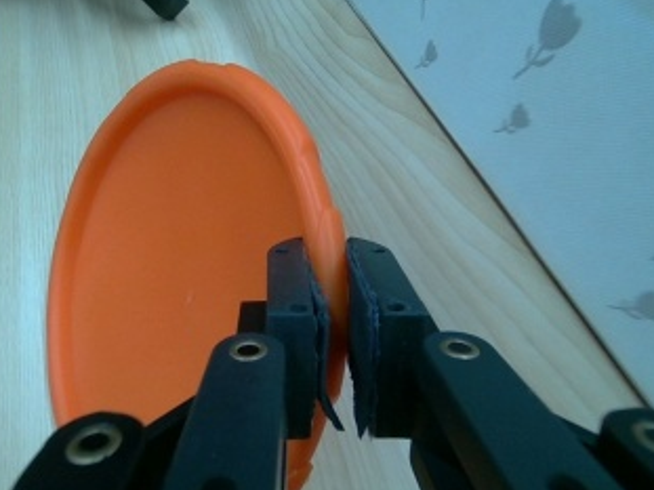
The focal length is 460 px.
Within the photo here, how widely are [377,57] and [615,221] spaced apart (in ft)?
0.632

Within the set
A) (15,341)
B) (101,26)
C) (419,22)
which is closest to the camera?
(15,341)

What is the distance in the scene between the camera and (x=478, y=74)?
9.29 inches

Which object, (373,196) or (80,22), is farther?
(80,22)

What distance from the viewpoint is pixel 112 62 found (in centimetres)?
29.5

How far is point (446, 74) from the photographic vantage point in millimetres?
259

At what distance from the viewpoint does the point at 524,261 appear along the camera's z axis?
232 mm

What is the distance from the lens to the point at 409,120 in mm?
283

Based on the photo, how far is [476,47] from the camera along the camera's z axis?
0.232 m

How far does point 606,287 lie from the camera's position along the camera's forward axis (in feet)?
0.645

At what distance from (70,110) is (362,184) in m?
0.183

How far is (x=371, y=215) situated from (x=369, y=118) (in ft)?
0.244

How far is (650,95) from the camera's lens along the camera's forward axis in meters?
0.161

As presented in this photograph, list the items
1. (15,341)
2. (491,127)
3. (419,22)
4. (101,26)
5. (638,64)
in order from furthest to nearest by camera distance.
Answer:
(101,26) > (419,22) > (491,127) > (15,341) > (638,64)

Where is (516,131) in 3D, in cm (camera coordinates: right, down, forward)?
(8.8, -5.3, 22.2)

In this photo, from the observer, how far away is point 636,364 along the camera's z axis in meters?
0.193

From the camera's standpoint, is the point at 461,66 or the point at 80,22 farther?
the point at 80,22

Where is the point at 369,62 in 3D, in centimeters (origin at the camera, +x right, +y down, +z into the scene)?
(2.8, -12.4, 31.3)

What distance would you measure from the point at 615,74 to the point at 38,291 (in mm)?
251

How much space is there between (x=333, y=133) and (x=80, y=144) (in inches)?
5.79

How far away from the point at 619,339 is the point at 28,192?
288 mm

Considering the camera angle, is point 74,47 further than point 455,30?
Yes

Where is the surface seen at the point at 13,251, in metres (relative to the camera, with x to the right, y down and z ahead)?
(-0.154, 0.003, 0.211)
